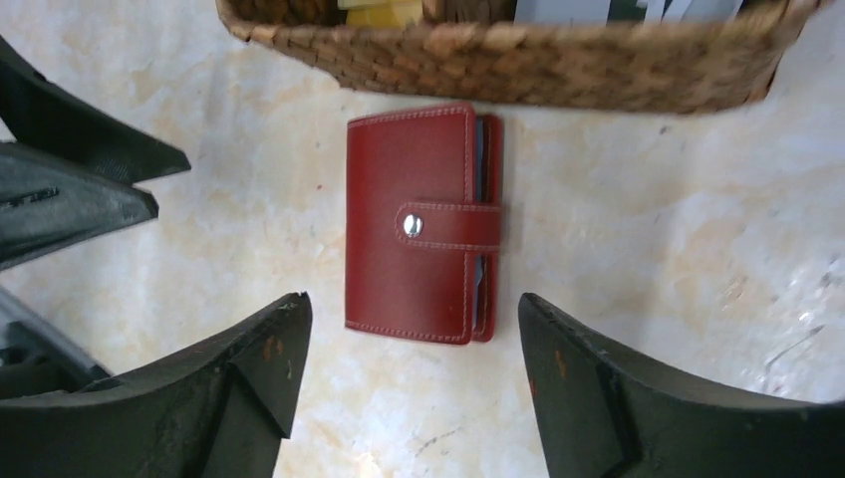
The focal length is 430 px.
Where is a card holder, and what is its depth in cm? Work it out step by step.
Location: (423, 184)
Opposite edges: (421, 340), (425, 108)
Span in pixels = √((425 - 421)² + (340 - 108)²) = 232 px
Physical span ≈ 10.3 cm
Distance from the camera = focal length × physical span / span in pixels = 430 × 10.3 / 232 = 19.1 cm
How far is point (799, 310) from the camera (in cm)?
14.7
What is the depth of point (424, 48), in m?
0.130
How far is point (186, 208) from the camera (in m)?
0.307
